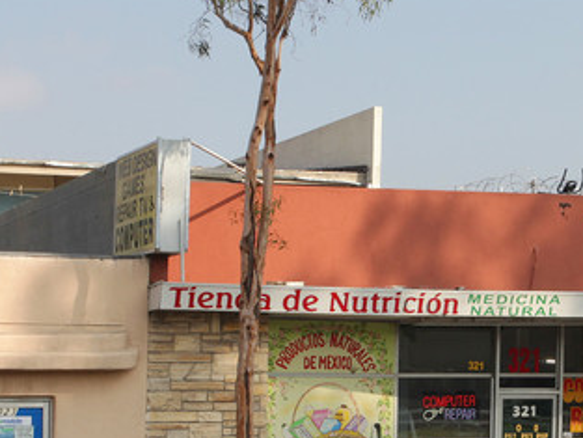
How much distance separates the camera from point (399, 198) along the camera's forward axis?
1917cm

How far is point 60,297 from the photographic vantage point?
57.5 feet

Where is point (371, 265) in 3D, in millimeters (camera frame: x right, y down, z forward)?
(979, 569, 18991)

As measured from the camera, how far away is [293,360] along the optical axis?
737 inches

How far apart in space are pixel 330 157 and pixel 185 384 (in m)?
8.16

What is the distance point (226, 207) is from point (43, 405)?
10.3 feet

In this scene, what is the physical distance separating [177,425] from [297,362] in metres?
1.73

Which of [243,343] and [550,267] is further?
[550,267]

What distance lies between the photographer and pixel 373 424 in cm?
1902

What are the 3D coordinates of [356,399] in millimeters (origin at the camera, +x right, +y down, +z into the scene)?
(797, 2215, 18968)

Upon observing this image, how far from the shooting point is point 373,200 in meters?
19.1

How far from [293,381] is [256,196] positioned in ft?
8.90

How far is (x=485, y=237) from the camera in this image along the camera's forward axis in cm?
1956

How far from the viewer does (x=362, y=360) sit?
1902 centimetres

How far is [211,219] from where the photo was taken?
18.4 meters

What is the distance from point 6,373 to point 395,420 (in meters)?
4.84

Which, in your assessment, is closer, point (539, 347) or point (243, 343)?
point (243, 343)

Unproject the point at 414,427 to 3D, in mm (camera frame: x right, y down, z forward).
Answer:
(1535, 2609, 19296)

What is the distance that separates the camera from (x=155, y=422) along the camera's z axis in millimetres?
17861

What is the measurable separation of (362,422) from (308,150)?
8509mm
